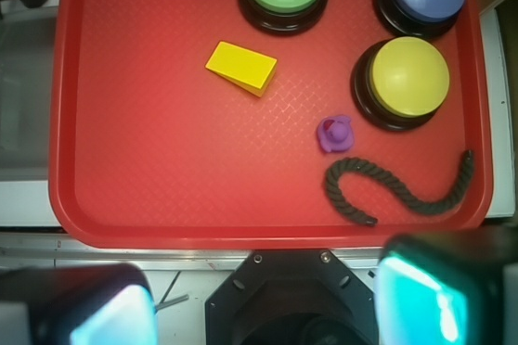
Operator: If you cut the photo in half but wanted to keep the part of the red tray located at (x=171, y=159), which half would you keep, left or right?
Robot: Left
Operator: To look directly at the yellow button located at (x=408, y=70), should a person facing the camera head-on turn right or left?
Robot: Left
